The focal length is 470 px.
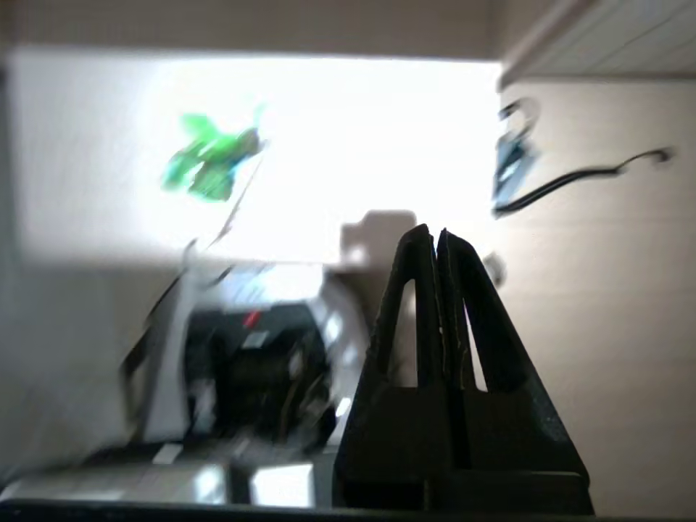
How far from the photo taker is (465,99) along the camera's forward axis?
1.632 ft

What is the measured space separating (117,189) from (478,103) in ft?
1.330

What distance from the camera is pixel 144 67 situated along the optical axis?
0.523 m

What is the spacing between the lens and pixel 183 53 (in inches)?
20.53

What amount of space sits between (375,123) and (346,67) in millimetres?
68

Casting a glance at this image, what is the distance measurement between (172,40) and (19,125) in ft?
0.623

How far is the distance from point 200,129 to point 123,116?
0.084 meters

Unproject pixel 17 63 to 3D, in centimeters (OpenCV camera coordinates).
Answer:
(-35.3, -21.3, 53.8)

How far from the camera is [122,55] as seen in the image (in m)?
0.525

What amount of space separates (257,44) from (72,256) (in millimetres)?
308

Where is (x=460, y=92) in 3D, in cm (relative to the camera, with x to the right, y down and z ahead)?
(12.2, -18.3, 49.7)

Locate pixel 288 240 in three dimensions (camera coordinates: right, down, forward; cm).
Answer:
(-6.4, -2.3, 52.7)

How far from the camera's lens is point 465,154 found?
19.64 inches

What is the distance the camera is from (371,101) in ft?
1.666

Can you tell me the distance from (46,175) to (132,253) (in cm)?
12.5

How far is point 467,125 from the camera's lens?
0.498 m

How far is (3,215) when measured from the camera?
1147mm

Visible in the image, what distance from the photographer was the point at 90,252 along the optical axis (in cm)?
54.0
